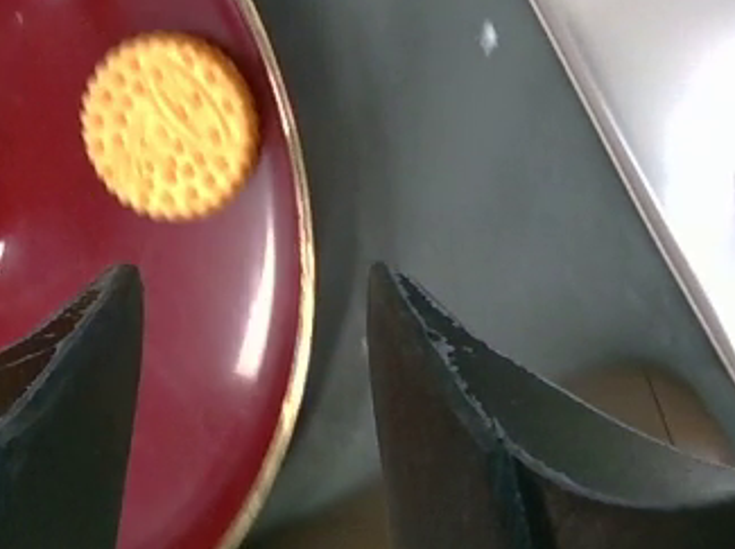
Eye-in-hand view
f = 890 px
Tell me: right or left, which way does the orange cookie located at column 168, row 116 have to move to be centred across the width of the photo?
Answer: right
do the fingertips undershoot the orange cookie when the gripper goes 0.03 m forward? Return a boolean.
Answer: True
